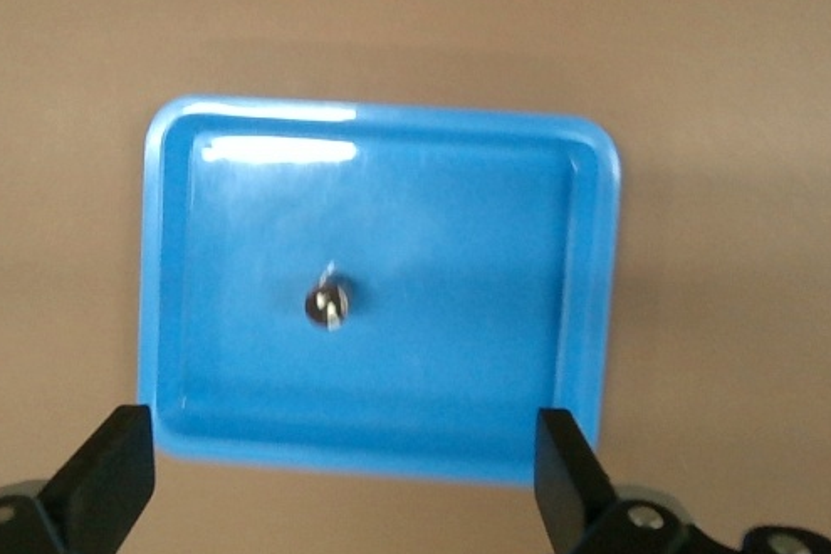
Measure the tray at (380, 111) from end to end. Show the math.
Actual size ≈ 33.5 cm
Endpoints: (142, 276), (608, 304)
Apparent size = √((608 − 142)² + (304 − 276)²) = 467 px
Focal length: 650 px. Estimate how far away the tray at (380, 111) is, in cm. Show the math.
Distance from the camera = focal length × actual size ÷ apparent size = 650 × 33.5 ÷ 467 = 46.6 cm
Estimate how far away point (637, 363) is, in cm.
48.8
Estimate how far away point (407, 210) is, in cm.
48.4
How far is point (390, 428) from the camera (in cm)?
49.3
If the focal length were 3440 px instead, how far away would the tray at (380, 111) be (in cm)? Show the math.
Distance from the camera = focal length × actual size ÷ apparent size = 3440 × 33.5 ÷ 467 = 246.8 cm
